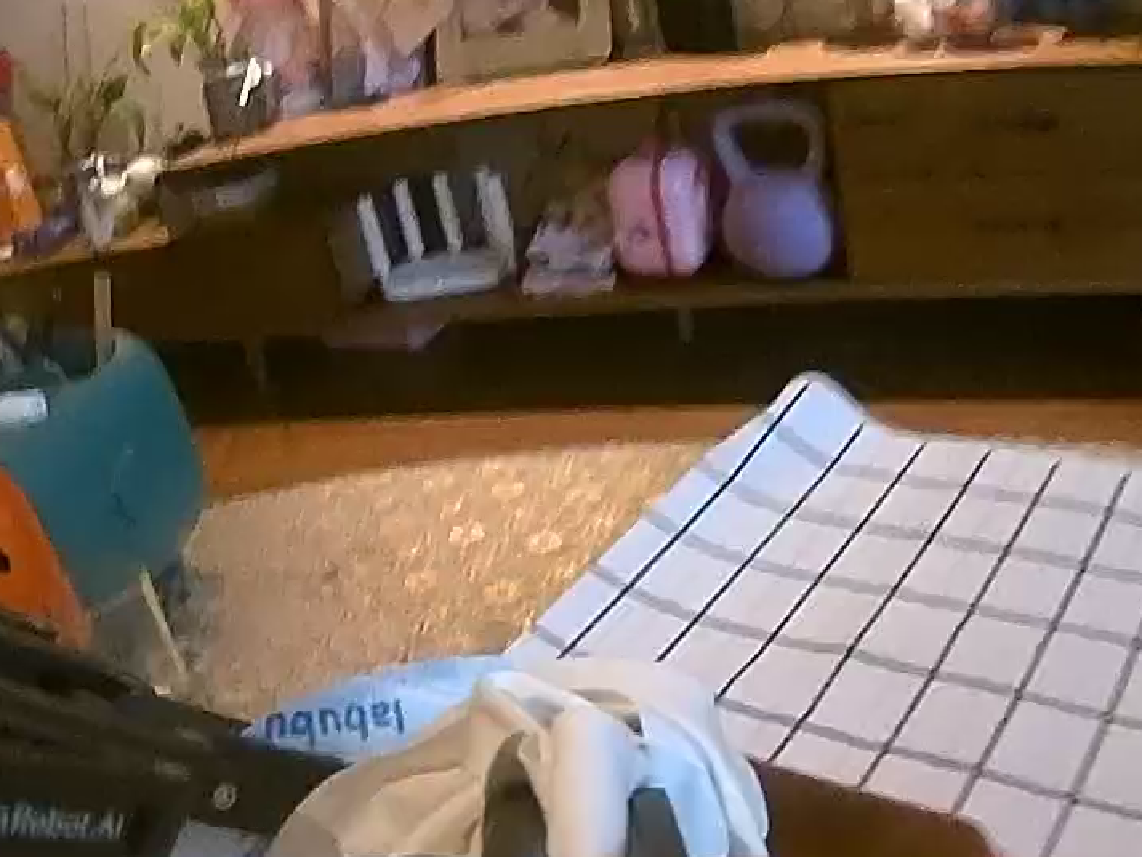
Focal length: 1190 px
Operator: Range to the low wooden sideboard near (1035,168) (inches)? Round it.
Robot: 59 in
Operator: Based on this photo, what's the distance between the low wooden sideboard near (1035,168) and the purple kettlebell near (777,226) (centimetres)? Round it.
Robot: 39 cm
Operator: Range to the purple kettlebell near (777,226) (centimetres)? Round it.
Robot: 169 cm
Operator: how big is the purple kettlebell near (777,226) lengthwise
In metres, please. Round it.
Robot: 0.27 m
